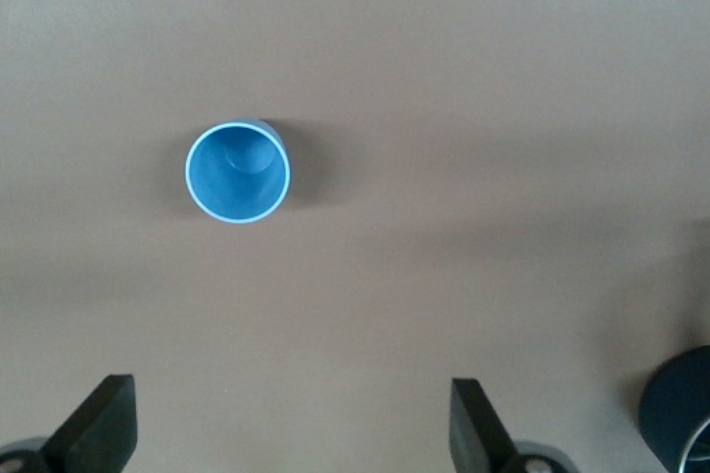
jaw tip to the brighter blue cup seen at (236, 174) distance (meters): 0.36
